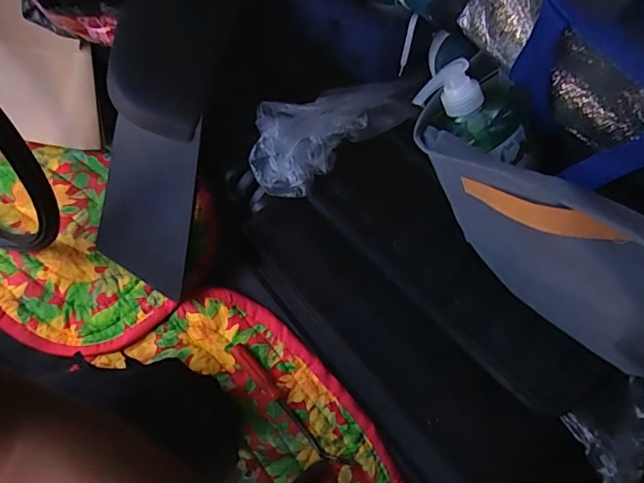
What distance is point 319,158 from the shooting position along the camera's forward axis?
1.955 ft

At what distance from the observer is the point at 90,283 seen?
73.9 centimetres

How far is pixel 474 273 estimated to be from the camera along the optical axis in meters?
0.564

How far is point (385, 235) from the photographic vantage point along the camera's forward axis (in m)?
0.576

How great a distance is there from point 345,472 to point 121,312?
39.2cm

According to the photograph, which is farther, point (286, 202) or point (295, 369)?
point (295, 369)

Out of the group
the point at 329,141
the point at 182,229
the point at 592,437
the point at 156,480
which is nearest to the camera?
the point at 156,480

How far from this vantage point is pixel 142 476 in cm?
38.8

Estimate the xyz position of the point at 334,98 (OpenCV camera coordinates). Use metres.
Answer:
(0.016, -0.178, 0.608)

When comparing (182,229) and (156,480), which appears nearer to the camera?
(156,480)

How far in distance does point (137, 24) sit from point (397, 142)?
364mm

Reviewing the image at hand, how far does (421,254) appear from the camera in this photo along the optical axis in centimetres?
57.5

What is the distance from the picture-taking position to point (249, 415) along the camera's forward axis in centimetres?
68.1

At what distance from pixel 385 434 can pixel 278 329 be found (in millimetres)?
204

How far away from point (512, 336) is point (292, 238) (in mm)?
282

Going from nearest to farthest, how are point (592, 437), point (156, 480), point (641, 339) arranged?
point (156, 480) < point (641, 339) < point (592, 437)

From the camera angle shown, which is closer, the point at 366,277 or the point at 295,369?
the point at 366,277

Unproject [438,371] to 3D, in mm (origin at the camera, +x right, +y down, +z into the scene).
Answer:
(147, 164, 614)

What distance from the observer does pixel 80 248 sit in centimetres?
75.7

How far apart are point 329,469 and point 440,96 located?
483 millimetres

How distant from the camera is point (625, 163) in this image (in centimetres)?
36.1

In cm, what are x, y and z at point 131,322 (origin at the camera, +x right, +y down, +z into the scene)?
(-28.2, 12.0, 72.4)

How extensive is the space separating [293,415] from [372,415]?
108mm
